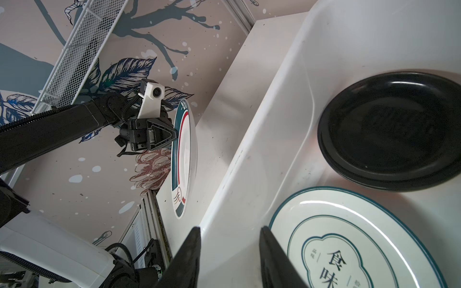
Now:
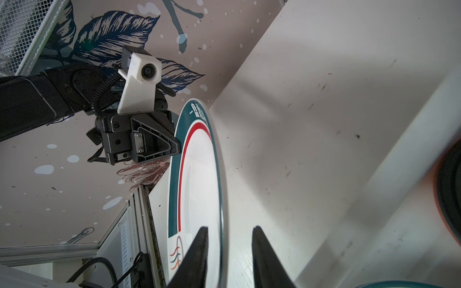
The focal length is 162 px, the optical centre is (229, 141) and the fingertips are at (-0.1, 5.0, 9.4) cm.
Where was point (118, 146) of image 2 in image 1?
[139, 138]
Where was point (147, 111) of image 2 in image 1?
[155, 117]
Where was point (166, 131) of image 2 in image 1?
[168, 126]
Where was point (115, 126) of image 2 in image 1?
[137, 125]
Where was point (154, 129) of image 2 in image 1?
[161, 125]
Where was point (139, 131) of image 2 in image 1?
[151, 128]
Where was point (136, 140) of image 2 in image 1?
[150, 134]
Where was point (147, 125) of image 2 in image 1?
[156, 123]
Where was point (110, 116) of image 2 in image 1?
[135, 119]
